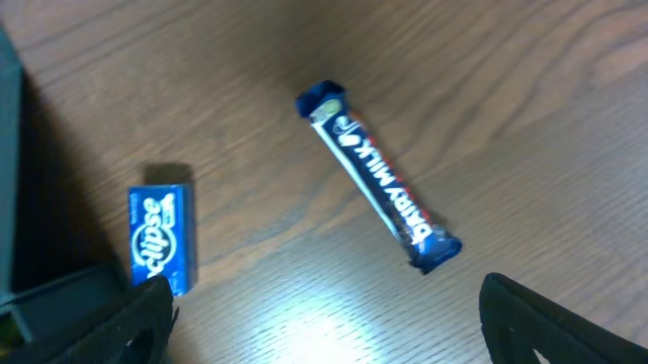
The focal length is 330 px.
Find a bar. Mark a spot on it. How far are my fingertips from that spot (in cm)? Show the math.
Where the fingertips would meet: at (320, 301), depth ≈ 9.5 cm
Bar: at (378, 186), depth ≈ 21.2 cm
Forward = object depth - fingertip depth = 21.2 - 9.5 = 11.7 cm
Right of the fingertips ≈ 3.7 cm
Down from the fingertips ≈ -3.1 cm
Distance = √(forward² + right² + down²) = √(11.7² + 3.7² + (-3.1)²) = 12.7 cm
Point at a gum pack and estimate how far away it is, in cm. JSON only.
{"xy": [160, 236], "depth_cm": 22.5}
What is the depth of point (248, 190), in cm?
24.4
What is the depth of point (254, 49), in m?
0.242
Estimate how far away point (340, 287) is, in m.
0.241
